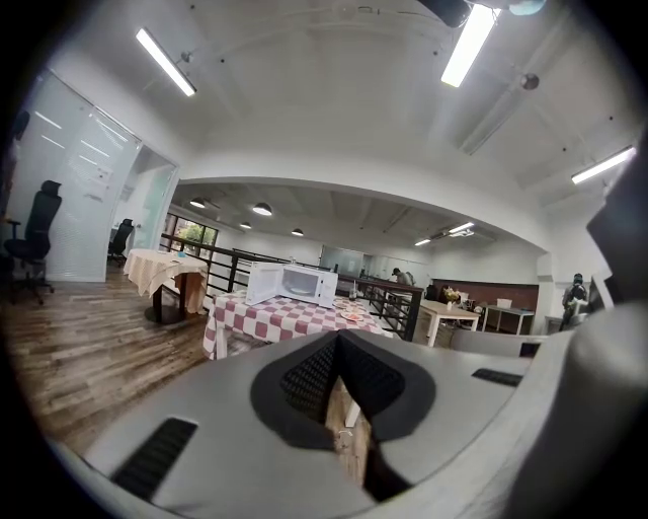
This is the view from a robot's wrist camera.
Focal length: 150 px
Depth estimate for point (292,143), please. Somewhere near 1.99 m.
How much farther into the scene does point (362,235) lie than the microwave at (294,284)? By about 4.19 m.
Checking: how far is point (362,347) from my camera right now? 0.08 m.
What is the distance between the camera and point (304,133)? Point (304,133) sits about 1.96 m away.
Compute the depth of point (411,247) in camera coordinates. Somewhere near 5.25 m.
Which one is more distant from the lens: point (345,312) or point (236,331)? The more distant is point (345,312).
